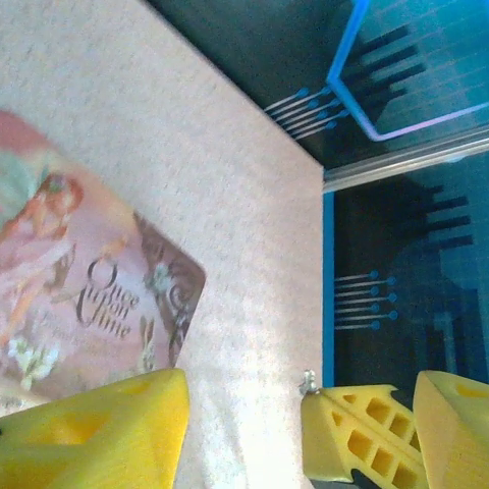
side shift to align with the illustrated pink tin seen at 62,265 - 190 millimeters to the left
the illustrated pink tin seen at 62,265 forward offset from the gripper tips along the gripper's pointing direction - 200 millimeters
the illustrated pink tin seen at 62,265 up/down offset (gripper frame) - 85 millimeters down
